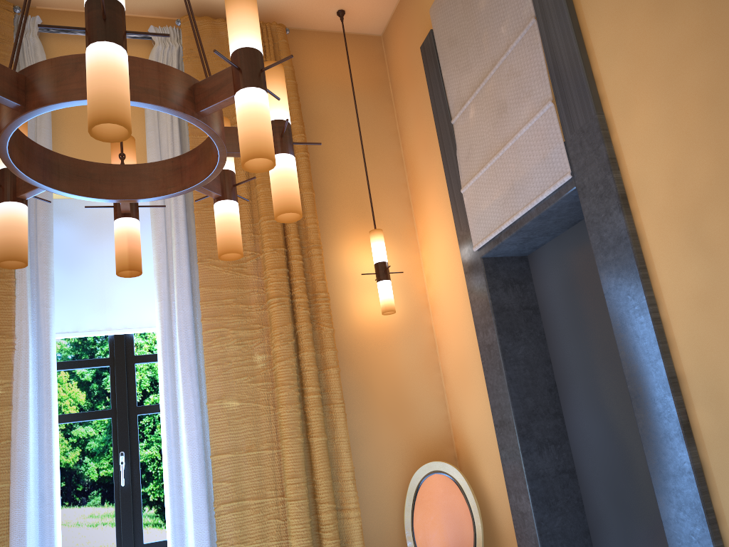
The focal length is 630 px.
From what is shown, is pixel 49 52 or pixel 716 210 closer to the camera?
pixel 716 210

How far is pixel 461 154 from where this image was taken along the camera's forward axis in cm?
353

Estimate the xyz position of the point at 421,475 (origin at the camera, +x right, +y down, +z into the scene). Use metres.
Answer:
(0.33, 1.09, 3.63)

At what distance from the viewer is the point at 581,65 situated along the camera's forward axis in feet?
8.36

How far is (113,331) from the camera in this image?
12.2 ft

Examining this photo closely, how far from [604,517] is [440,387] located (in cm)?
127

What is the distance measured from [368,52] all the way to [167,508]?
3.32 meters

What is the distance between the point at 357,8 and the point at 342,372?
251 cm

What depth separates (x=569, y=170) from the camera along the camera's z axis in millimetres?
2635

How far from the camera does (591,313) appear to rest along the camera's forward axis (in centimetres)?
300

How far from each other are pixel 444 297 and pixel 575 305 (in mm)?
972

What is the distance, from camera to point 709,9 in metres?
2.02

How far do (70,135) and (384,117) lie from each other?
6.72ft

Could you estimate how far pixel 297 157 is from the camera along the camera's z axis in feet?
13.0

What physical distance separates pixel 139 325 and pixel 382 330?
4.82 feet

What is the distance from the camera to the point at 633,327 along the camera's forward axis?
92.5 inches

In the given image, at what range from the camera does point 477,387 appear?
3.59 m

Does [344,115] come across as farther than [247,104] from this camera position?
Yes

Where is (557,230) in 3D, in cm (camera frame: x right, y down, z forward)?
(95, -28, 313)

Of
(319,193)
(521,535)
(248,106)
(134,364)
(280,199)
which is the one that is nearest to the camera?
(248,106)

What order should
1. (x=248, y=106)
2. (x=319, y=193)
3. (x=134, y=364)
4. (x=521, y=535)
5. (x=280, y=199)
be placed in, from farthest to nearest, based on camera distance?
(x=319, y=193) → (x=134, y=364) → (x=521, y=535) → (x=280, y=199) → (x=248, y=106)

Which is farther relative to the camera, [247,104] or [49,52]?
[49,52]

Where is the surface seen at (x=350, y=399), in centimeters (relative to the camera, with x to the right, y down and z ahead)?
(-8, 68, 378)
